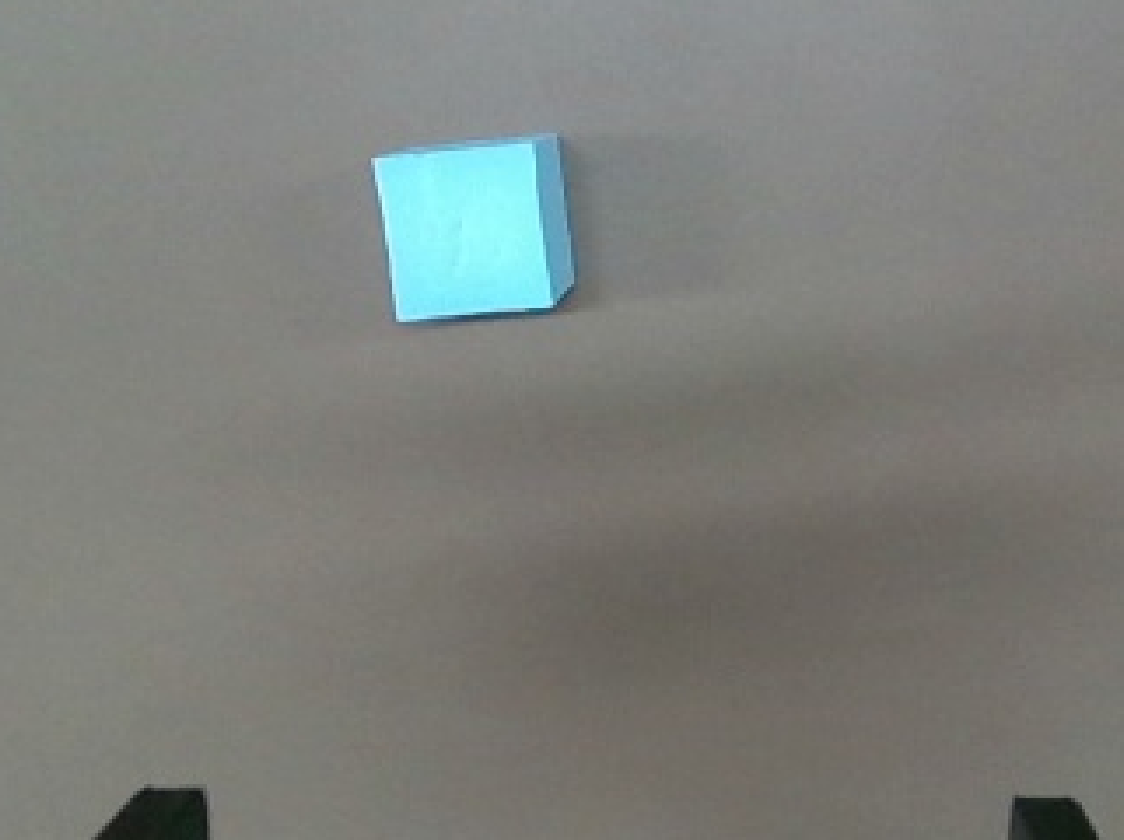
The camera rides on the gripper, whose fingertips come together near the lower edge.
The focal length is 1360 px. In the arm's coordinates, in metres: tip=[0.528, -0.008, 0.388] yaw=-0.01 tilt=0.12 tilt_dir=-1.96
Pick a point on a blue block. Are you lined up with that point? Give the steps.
Blue block: pixel (467, 208)
Going straight down, the gripper lands at: (720, 265)
Error right in the picture ~ -0.090 m
Error up in the picture ~ 0.031 m
Picture right, in the arm's axes = (cos(yaw), sin(yaw)) = (cos(-0.01), sin(-0.01)) = (1.000, -0.010)
Picture up, in the arm's axes = (-sin(yaw), cos(yaw)) = (0.010, 1.000)
Move = error right * picture right + error up * picture up = -0.090 * (1.000, -0.010) + 0.031 * (0.010, 1.000) = (-0.090, 0.032) m
New position = tip + move = (0.528, -0.008) + (-0.090, 0.032) = (0.438, 0.024) m
Length of the move = sqrt((-0.090)**2 + 0.032**2) = 0.096 m
Lined up (within 0.02 m)? 0.096 >= 0.02, so no
